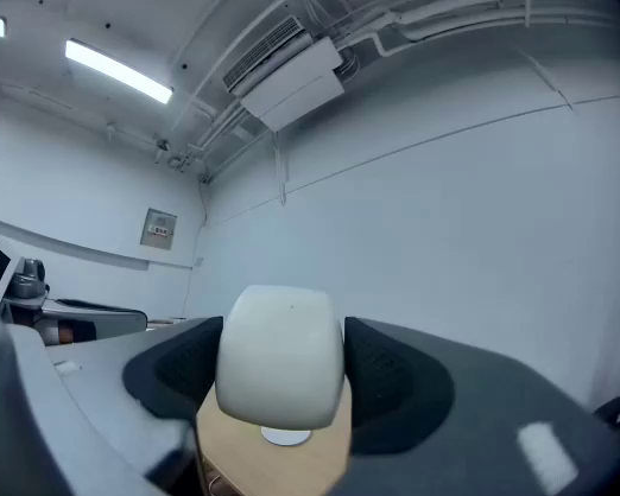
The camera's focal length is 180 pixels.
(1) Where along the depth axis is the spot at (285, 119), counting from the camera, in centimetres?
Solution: Its depth is about 139.2 centimetres.
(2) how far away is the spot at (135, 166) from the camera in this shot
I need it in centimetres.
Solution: I'd estimate 155.4 centimetres.
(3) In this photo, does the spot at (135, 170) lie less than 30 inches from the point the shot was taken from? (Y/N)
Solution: N
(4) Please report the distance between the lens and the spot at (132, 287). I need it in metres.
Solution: About 1.530 metres.
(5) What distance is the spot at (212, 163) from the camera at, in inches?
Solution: Around 84.0 inches.
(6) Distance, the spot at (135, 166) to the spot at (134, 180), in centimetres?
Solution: 20.7 centimetres or so.
